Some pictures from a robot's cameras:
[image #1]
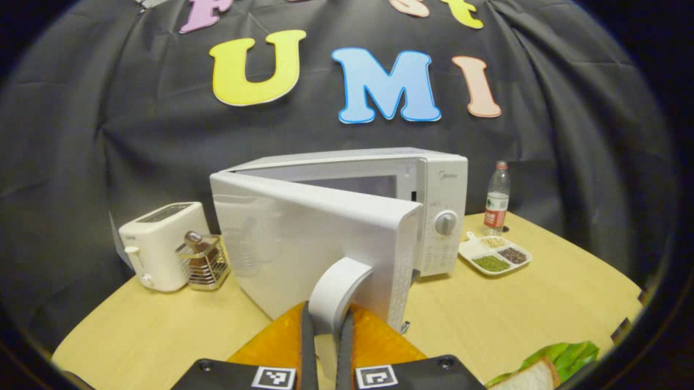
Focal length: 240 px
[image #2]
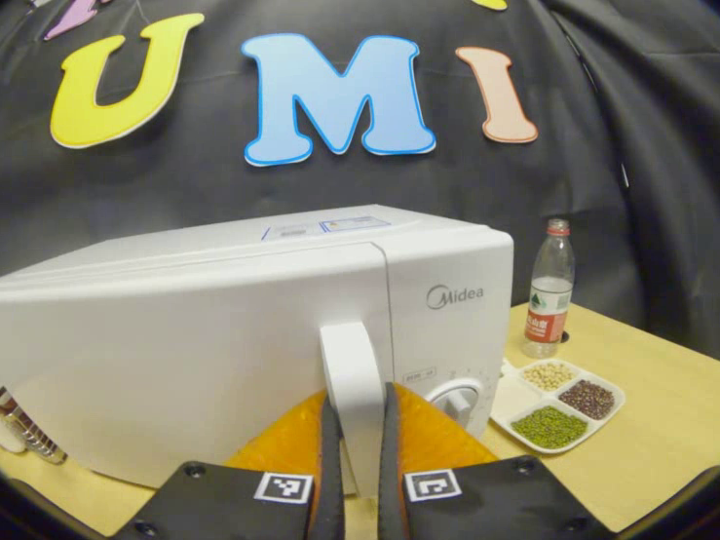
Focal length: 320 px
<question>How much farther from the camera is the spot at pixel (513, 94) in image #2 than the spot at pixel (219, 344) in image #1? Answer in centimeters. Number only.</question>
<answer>32.4</answer>
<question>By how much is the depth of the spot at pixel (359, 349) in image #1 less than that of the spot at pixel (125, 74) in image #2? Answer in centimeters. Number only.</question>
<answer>26.2</answer>
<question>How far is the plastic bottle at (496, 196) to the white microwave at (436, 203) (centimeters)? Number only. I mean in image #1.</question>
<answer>32.1</answer>
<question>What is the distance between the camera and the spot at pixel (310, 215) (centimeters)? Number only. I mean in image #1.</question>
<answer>15.2</answer>
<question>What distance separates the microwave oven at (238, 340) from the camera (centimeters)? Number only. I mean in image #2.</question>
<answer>13.0</answer>
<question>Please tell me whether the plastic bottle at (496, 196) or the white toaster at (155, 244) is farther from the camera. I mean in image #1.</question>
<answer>plastic bottle</answer>
